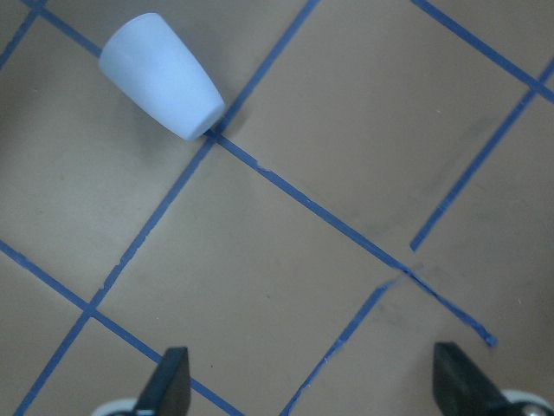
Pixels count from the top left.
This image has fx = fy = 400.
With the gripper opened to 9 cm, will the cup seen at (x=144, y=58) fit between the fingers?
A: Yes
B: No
A
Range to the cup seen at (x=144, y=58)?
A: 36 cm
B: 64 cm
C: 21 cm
A
